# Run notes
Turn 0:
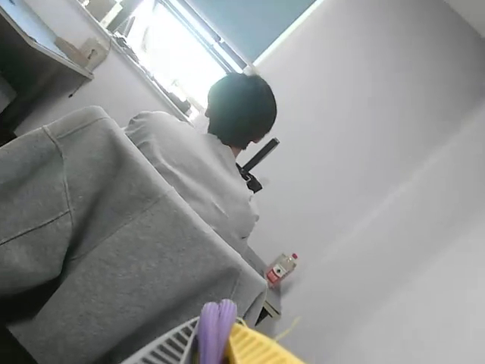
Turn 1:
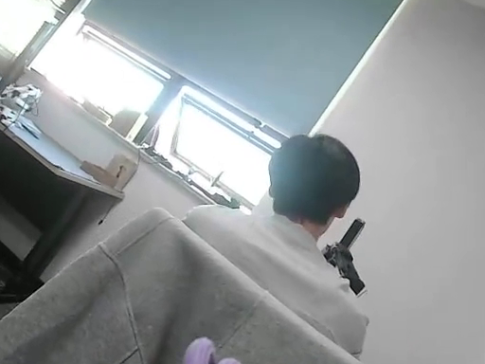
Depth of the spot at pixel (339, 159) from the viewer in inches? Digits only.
28.6
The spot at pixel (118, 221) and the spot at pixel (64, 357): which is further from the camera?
spot at pixel (118, 221)
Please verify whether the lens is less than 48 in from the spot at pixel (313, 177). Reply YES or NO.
YES.
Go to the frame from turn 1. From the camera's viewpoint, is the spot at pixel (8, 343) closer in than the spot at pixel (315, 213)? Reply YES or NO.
YES.
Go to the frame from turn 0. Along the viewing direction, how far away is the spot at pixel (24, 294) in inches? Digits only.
17.8
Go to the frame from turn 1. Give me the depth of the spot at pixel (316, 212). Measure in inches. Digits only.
28.8
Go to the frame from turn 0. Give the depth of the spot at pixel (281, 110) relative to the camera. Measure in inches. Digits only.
61.5
